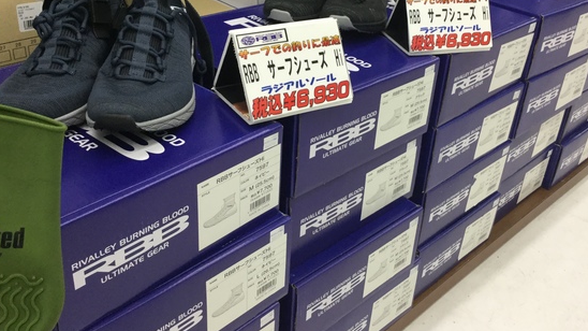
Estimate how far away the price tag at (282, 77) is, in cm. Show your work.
Opposite edges: (213, 84), (344, 55)
True size ≈ 15.6 cm
Size in pixels = √((344 - 213)² + (84 - 55)²) = 134 px
Focal length ≈ 610 px
Distance = focal length · true size / size in pixels = 610 · 15.6 / 134 = 71.0 cm
